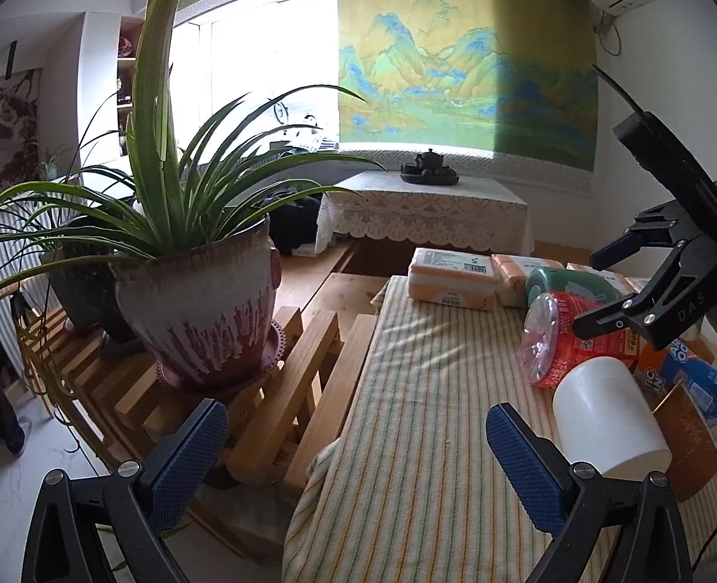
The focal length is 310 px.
**Question:** Does the camera see the point at (468, 226) at a greater distance than the point at (388, 181)?
**Answer:** No.

**Question:** Does the camera see the point at (503, 121) at a greater distance than the point at (338, 349)?
**Answer:** Yes.

**Question:** Does the camera see the point at (207, 246) at a greater distance than the point at (129, 352)?
**Answer:** No.

**Question:** Say the depth of the point at (555, 78).
**Answer:** 114.1 centimetres.

**Question:** Report the point-to-point distance between the point at (207, 246) and the point at (129, 352).
**Answer:** 25.5 centimetres.

**Question:** how far is the point at (338, 349) from the point at (388, 181) in real life
**Answer:** 100.3 centimetres.

**Question:** Please estimate how far the point at (555, 78) lies from the point at (503, 121).
**Answer:** 44.2 centimetres.

